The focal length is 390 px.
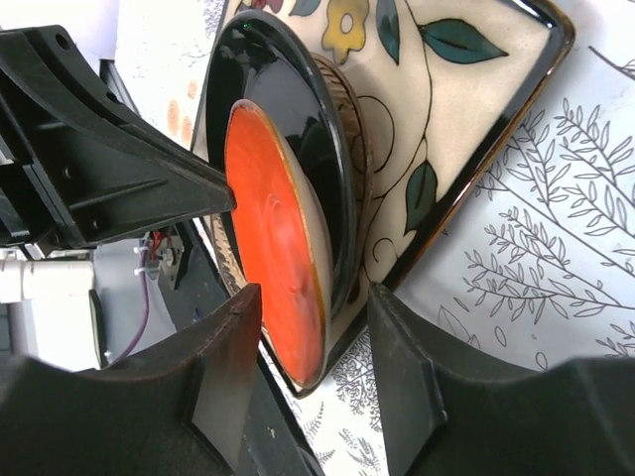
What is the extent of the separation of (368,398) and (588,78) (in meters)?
0.17

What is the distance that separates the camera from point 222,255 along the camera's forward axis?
10.91 inches

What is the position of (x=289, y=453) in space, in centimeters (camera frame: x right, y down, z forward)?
(-2.0, 14.9, 27.3)

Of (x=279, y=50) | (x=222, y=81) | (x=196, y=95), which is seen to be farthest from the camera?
(x=196, y=95)

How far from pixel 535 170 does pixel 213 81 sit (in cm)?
17.0

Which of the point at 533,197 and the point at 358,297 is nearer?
the point at 533,197

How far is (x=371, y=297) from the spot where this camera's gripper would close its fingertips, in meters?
0.02

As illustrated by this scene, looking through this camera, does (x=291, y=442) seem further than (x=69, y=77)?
Yes

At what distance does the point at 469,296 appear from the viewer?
15.4 cm

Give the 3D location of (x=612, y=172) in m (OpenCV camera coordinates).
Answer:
(0.088, -0.021, 0.115)

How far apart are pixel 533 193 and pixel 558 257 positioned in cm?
2.3

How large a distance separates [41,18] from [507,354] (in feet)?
2.24

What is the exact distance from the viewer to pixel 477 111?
0.13m

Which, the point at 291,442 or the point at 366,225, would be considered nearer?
the point at 366,225

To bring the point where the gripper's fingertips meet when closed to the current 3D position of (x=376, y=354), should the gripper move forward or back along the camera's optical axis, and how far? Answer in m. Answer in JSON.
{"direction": "back", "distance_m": 0.023}

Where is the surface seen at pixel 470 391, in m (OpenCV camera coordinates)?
(0.019, 0.019, 0.049)

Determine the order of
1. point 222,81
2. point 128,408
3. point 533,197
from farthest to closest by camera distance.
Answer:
point 222,81
point 533,197
point 128,408

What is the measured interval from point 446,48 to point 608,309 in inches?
4.02

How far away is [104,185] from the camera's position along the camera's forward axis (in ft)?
0.64

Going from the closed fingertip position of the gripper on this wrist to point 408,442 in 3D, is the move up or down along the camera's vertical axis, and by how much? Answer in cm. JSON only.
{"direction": "down", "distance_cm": 2.4}

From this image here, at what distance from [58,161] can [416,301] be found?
180 mm

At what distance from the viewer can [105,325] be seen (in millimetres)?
775

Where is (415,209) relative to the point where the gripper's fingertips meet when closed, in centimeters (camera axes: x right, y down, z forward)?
(3.9, -3.2, 0.2)

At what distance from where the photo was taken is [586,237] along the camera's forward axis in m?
0.12

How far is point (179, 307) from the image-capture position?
42.4cm

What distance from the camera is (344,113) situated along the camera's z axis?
0.597 feet

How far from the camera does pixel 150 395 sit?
5.2cm
